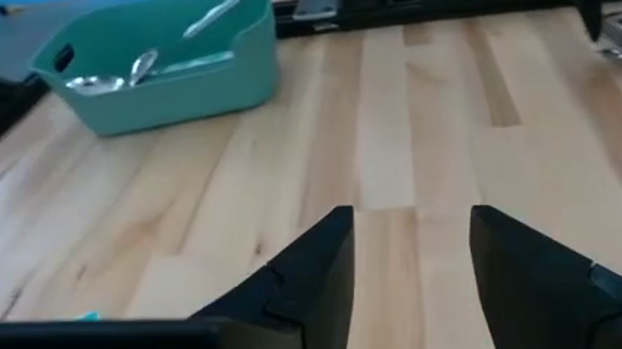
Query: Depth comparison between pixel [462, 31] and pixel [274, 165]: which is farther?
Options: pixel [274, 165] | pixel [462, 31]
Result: pixel [462, 31]
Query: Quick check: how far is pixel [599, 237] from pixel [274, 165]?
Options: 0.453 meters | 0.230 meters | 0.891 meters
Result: 0.230 meters
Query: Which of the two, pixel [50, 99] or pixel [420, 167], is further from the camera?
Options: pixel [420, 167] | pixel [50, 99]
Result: pixel [50, 99]
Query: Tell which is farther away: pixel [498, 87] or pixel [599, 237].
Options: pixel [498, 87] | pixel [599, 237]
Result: pixel [498, 87]
